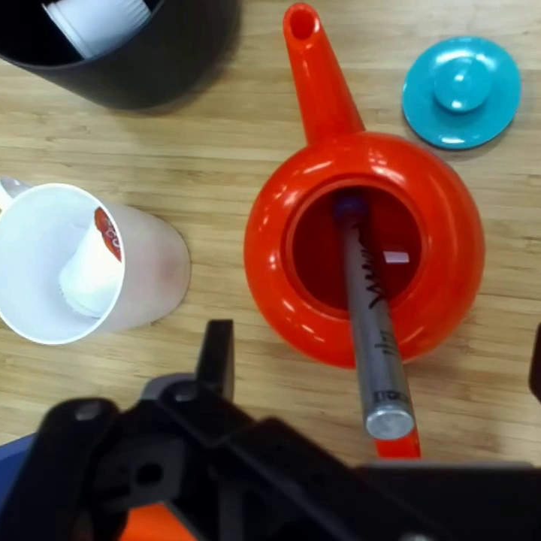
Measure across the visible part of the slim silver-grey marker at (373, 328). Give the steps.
Actual span ≈ 1.3 cm
Endpoints: (352, 332), (392, 325)
Span in the image = √((392 − 352)² + (332 − 325)²) = 41 px
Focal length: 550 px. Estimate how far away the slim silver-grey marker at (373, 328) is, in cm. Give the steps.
Depth = focal length × actual span / span in the image = 550 × 1.3 / 41 = 17.4 cm
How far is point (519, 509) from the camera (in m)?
0.09
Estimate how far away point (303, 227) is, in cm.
22.8
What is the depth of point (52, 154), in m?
0.34
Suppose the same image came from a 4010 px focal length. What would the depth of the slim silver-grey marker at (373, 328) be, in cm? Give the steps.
Depth = focal length × actual span / span in the image = 4010 × 1.3 / 41 = 127.1 cm
